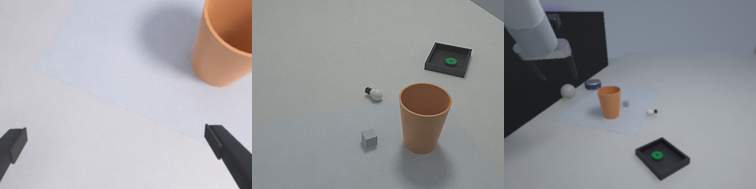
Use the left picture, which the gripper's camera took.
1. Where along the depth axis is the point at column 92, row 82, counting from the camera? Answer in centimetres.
The point at column 92, row 82 sits about 34.7 centimetres away.
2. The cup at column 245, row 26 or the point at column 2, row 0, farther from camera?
My answer is the point at column 2, row 0.
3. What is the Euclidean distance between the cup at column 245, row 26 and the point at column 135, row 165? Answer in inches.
Straight line: 7.5 inches.
